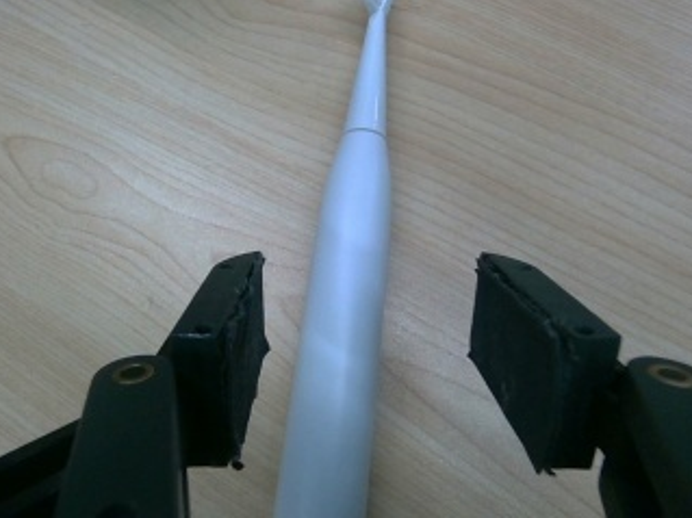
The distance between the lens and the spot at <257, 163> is 17.6 centimeters.
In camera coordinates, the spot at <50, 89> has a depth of 18.4 centimeters.
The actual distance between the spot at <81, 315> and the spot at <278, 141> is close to 9.4 centimeters.
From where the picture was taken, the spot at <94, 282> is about 16.1 centimeters away.
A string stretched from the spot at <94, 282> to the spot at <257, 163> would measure 7.2 centimeters.
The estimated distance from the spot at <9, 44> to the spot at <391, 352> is 20.0 centimeters.
